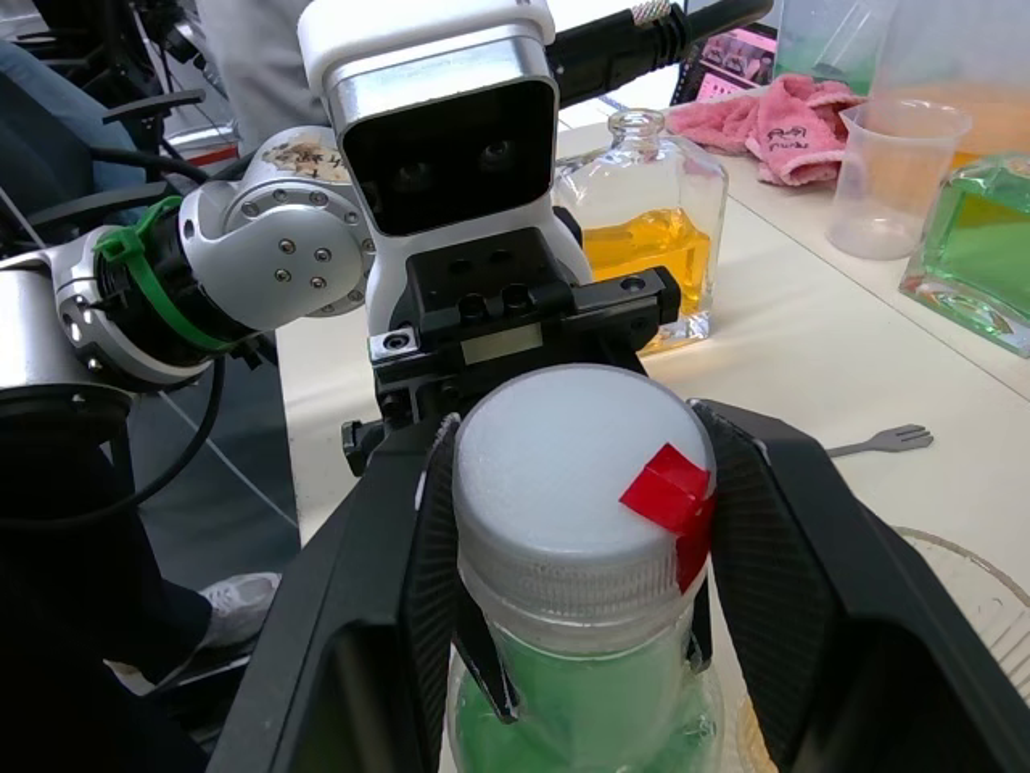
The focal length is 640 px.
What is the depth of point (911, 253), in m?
0.46
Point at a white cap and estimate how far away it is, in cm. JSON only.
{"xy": [570, 570], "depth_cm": 7.6}
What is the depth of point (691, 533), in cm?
7.9
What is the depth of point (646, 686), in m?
0.09
